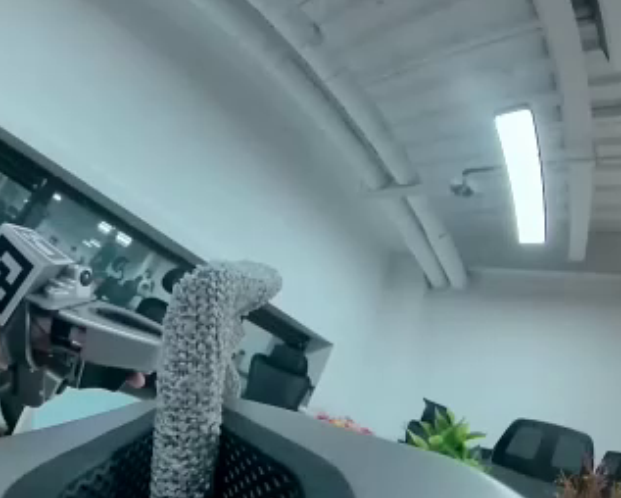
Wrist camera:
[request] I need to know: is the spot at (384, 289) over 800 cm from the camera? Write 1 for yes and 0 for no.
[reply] 0
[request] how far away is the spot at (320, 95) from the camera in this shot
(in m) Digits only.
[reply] 2.124
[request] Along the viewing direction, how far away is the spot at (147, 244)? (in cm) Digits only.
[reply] 168.5
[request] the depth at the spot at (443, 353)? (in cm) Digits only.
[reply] 337.7
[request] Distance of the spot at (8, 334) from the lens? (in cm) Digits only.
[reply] 13.4
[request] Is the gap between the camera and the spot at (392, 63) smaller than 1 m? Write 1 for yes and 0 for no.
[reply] 0
